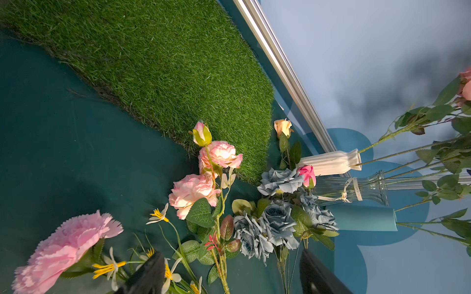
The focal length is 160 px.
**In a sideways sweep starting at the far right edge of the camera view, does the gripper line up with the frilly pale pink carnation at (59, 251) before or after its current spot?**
after

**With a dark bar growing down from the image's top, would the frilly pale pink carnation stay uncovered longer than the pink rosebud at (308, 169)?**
yes

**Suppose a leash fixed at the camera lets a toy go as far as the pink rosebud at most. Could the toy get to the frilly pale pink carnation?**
yes

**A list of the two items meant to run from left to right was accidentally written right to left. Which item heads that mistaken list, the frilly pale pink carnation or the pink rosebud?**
the pink rosebud

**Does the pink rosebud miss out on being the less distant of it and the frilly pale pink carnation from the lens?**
yes

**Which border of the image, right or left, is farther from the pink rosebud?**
left

